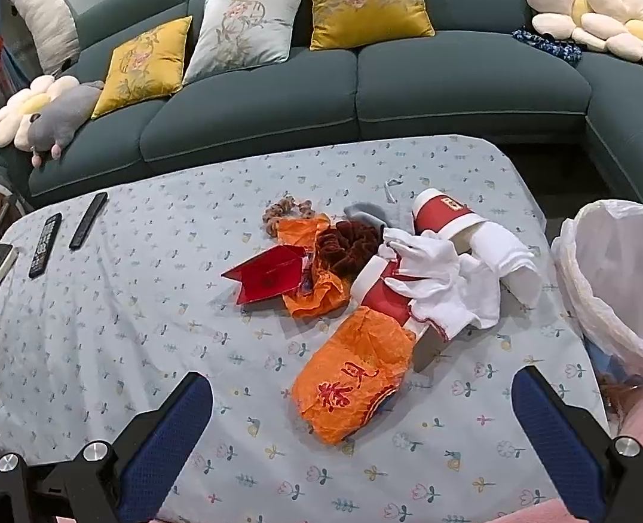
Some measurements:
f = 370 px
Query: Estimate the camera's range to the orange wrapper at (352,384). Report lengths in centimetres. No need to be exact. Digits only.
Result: 32
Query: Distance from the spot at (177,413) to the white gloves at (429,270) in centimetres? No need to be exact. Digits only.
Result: 31
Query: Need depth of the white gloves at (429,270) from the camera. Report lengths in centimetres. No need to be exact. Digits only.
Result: 36
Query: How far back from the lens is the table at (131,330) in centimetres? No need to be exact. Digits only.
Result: 45
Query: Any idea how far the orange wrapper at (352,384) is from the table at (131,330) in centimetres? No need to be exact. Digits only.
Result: 32
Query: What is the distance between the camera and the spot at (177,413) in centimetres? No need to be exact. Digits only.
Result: 9
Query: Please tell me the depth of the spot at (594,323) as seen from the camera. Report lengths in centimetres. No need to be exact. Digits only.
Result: 31
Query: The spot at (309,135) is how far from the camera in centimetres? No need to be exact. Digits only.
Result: 99
